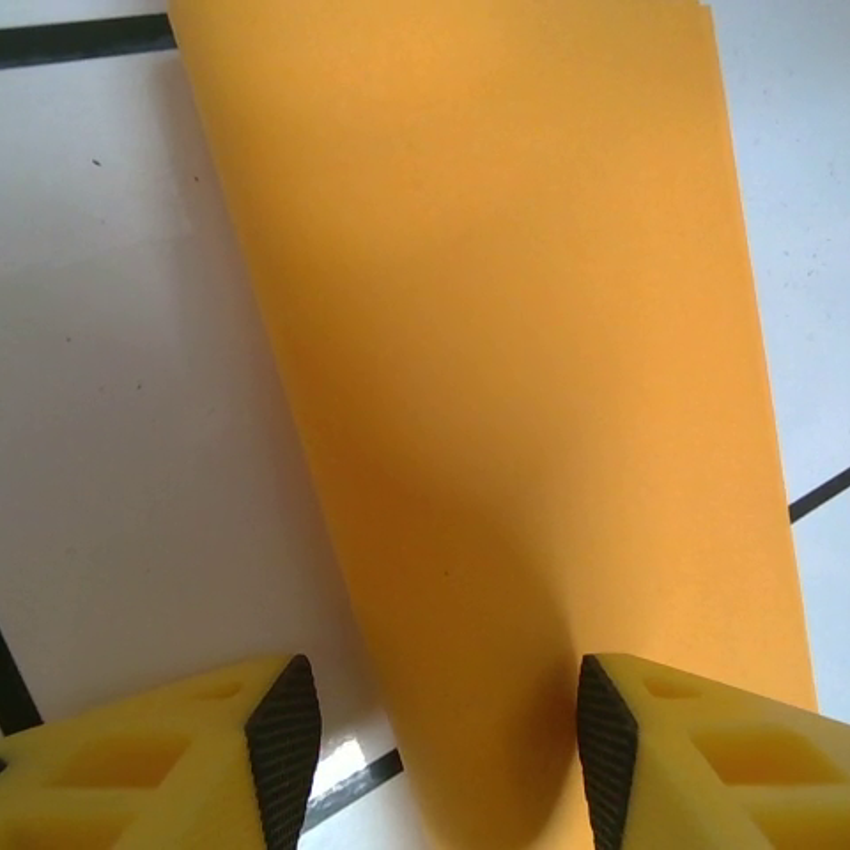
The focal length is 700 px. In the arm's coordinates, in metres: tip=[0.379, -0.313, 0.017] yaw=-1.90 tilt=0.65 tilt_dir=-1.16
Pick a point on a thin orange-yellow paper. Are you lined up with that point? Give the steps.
Thin orange-yellow paper: pixel (480, 190)
Where the gripper would land if lowered vertically: (434, 678)
Gap right in the image ~ 0.006 m
Gap up in the image ~ 0.066 m
Image right, in the arm's axes = (cos(yaw), sin(yaw)) = (cos(-1.90), sin(-1.90)) = (-0.323, -0.946)
Image up, in the arm's axes = (-sin(yaw), cos(yaw)) = (0.946, -0.323)
Move = gap right * image right + gap up * image up = 0.006 * (-0.323, -0.946) + 0.066 * (0.946, -0.323) = (0.060, -0.027) m
Target = tip + move = (0.379, -0.313) + (0.060, -0.027) = (0.439, -0.340) m
Distance to move = sqrt(0.060**2 + (-0.027)**2) = 0.066 m
Lined up (within 0.02 m)? 0.066 >= 0.02, so no
